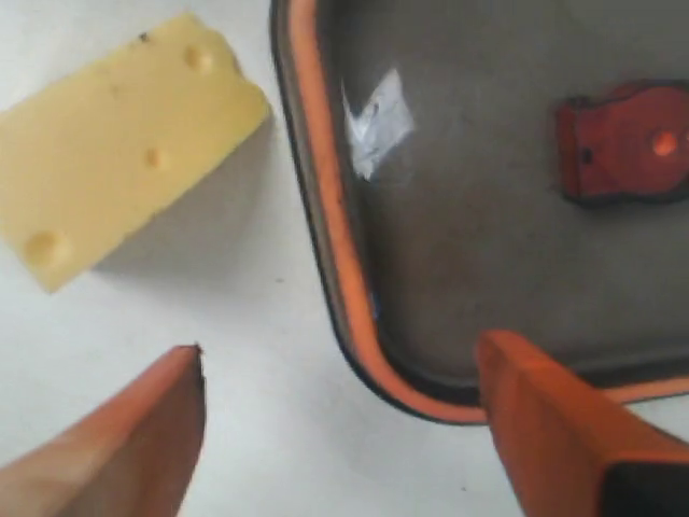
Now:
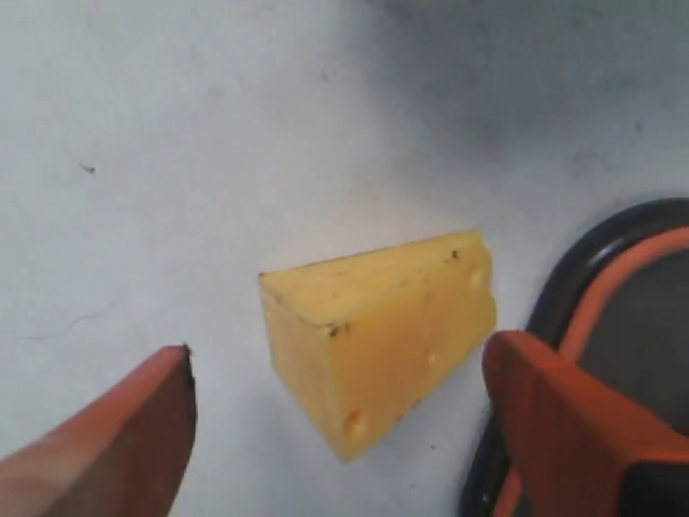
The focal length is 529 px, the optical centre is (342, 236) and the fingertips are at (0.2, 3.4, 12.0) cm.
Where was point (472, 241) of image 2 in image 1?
[172, 21]
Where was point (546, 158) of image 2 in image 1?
out of view
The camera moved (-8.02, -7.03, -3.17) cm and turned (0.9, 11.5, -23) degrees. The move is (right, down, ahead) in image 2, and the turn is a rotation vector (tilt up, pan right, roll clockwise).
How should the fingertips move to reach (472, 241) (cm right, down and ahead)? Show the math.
In image 1: (172, 21)
Lens distortion: small
With the camera's turn undone = (172, 21) rotated by (-0.9, -11.5, 23) degrees = (157, -58)
Parallax in x = 157 - 472 = -315 px
Pixels from centre = 157 - 342 = -185 px
Depth = (focal length · move right - pixels from centre · move ahead) / parallax = (529 · (-8.02) - (-185) · (-3.17)) / (-315) = (-4242.58 - 586.45) / (-315) = -4829.03 / (-315) = 15.3 cm
Right of the camera = (x - centre x) · depth / focal length = (472 - 342) · 15.3 / 529 = 3.8 cm
Down from the camera = (y - centre y) · depth / focal length = (241 - 236) · 15.3 / 529 = 0.1 cm
Offset = (right, down, depth) - fingertips = (3.8, 0.1, 15.3) - (0.2, 3.4, 12.0) = (3.6, -3.3, 3.3) cm
If I closed now, would that point be between the fingertips? no
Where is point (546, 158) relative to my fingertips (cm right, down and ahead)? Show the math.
In image 1: out of view, so can't triangulate
Depth ≈ 15.9 cm
Right of the camera = (x - centre x) · depth / focal length = (546 - 342) · 15.9 / 529 = 6.1 cm
Down from the camera = (y - centre y) · depth / focal length = (158 - 236) · 15.9 / 529 = -2.3 cm
Offset = (right, down, depth) - fingertips = (6.1, -2.3, 15.9) - (0.2, 3.4, 12.0) = (5.9, -5.7, 3.9) cm
If I closed now, would that point be between the fingertips? no
